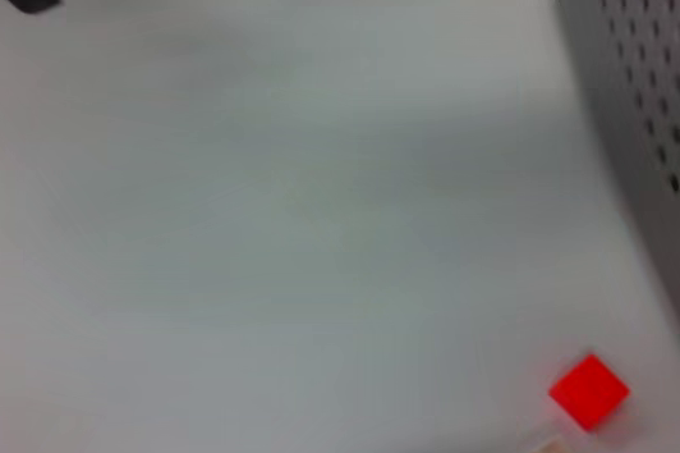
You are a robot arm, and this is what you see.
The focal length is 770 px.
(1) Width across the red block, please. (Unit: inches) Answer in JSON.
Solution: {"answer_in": 0.7}
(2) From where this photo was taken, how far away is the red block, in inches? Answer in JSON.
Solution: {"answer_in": 9.1}
